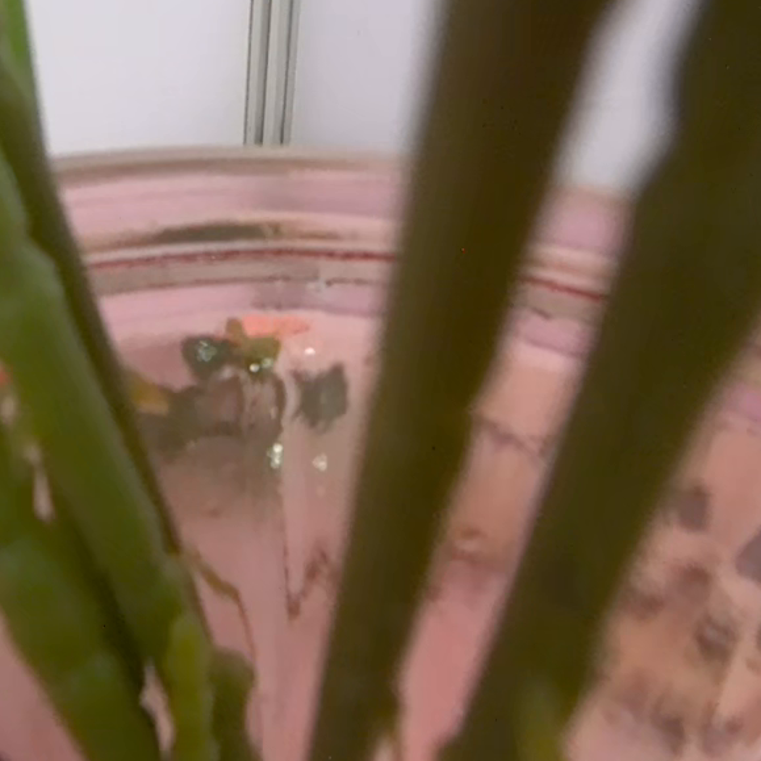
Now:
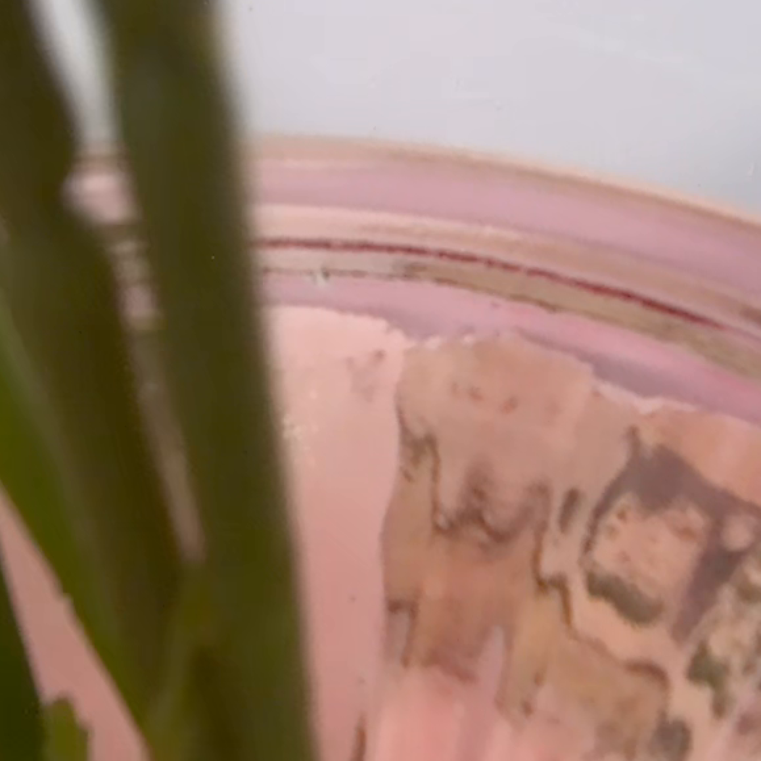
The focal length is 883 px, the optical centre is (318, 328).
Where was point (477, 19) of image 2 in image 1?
hidden
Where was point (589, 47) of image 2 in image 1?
hidden
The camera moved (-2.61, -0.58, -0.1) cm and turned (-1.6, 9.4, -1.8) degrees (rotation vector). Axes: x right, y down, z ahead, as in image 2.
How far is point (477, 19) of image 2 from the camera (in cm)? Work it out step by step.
Match in image 1: hidden, so can't triangulate
Depth by eye ~ 69.3 cm
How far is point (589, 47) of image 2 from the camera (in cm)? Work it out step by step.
Match in image 1: hidden, so can't triangulate
Depth by eye ~ 65.8 cm
